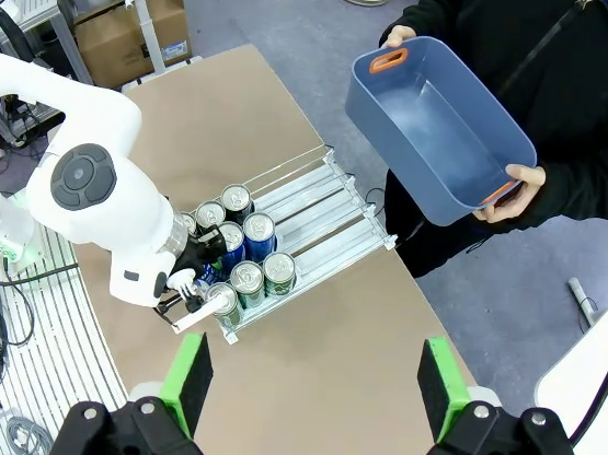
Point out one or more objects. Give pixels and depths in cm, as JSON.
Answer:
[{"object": "tub", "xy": [439, 126], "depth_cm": 63.0}, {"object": "dispenser", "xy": [327, 206], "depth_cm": 80.6}]

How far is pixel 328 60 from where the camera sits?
2.136 meters

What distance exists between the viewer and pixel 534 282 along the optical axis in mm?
1771

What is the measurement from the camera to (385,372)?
0.690 meters

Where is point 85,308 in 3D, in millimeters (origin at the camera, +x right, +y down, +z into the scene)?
(-515, 190, 816)

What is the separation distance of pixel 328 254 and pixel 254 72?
506mm

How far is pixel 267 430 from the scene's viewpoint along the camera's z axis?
63.7cm

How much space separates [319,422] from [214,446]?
197 mm

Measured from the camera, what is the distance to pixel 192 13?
224.8 centimetres

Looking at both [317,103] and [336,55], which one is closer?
[317,103]

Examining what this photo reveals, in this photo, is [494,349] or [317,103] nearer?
[494,349]

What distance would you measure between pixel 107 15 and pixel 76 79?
0.389 meters

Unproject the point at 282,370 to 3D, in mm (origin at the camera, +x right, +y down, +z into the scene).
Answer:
(-40, 259, 681)

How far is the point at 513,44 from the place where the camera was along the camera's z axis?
0.520 m

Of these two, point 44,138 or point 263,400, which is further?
point 44,138

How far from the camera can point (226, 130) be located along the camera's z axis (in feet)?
2.845

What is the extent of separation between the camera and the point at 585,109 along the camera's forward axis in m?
0.484

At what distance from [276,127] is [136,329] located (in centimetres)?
53.0
